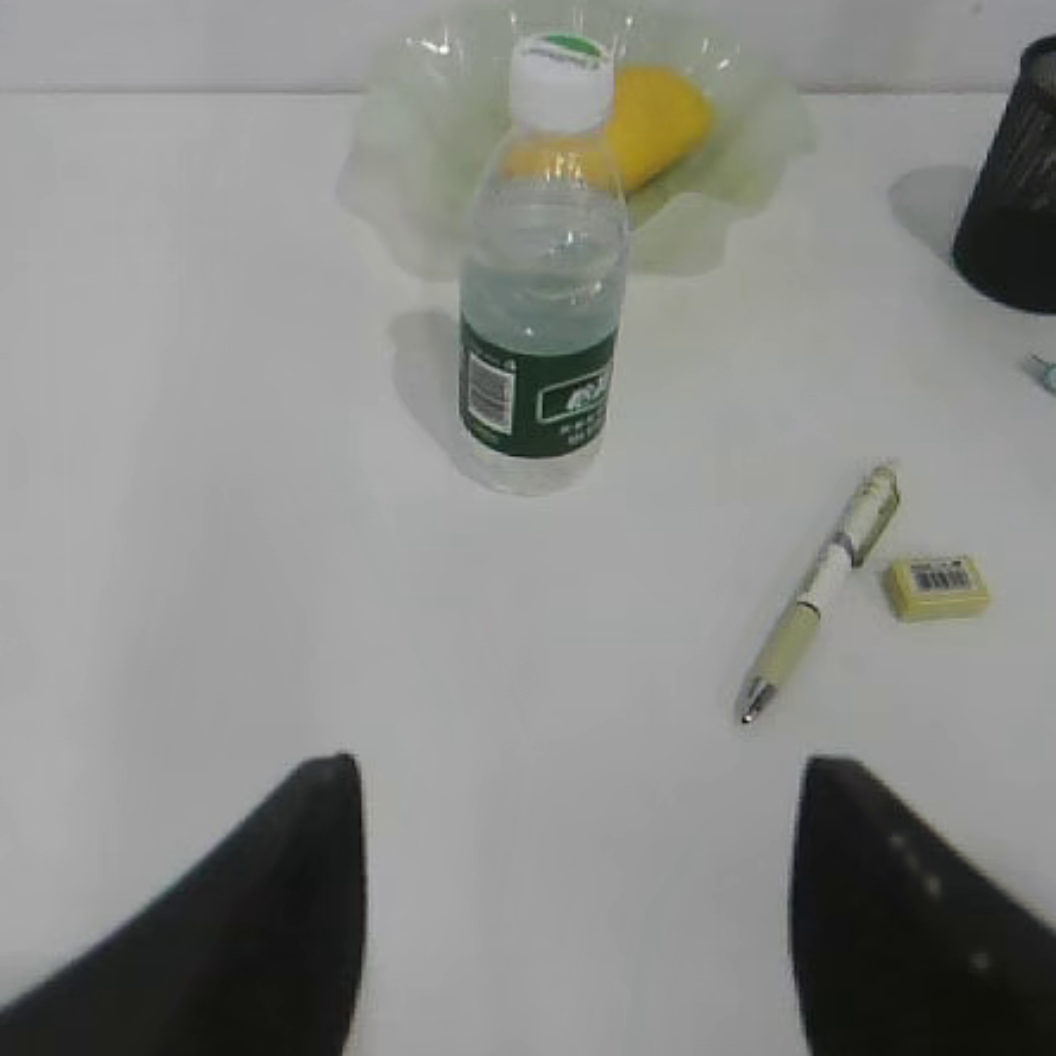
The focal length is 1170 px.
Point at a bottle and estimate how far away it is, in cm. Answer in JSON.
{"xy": [545, 248], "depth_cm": 38.4}
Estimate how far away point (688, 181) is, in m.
0.591
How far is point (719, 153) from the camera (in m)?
0.594
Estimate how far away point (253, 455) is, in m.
0.473
